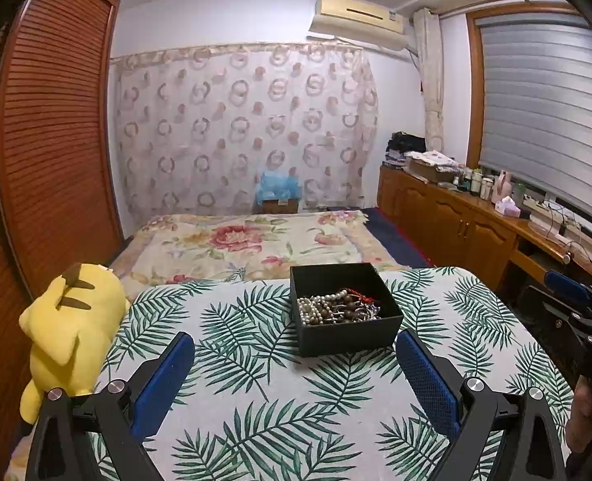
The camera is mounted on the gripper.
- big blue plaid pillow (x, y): not in this picture
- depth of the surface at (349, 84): 187.7cm
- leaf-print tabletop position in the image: (255, 425)
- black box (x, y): (350, 340)
